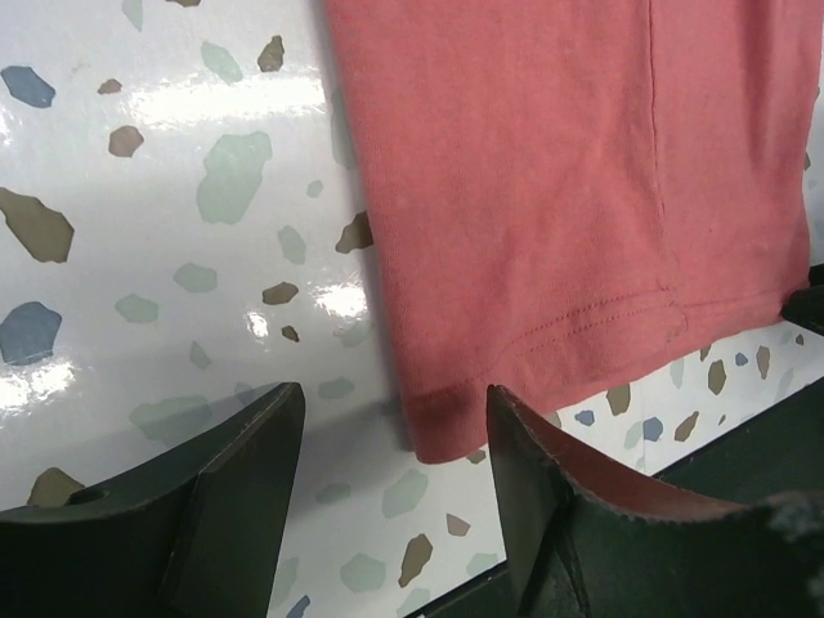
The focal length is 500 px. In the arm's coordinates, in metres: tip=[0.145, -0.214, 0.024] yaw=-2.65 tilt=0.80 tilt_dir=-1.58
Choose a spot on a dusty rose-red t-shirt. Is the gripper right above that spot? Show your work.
Dusty rose-red t-shirt: at (582, 166)
Where the gripper would land: (371, 380)
Error right in the picture ≈ 0.079 m
Error up in the picture ≈ 0.072 m
Picture right, in the arm's axes = (cos(yaw), sin(yaw)) = (cos(-2.65), sin(-2.65)) = (-0.882, -0.472)
Picture up, in the arm's axes = (-sin(yaw), cos(yaw)) = (0.472, -0.882)
Move = error right × picture right + error up × picture up = 0.079 × (-0.882, -0.472) + 0.072 × (0.472, -0.882) = (-0.036, -0.101) m
Target = tip + move = (0.145, -0.214) + (-0.036, -0.101) = (0.109, -0.315) m
Distance to move = √((-0.036)² + (-0.101)²) = 0.107 m
Lined up (within 0.02 m)? 0.107 ≥ 0.02, so no
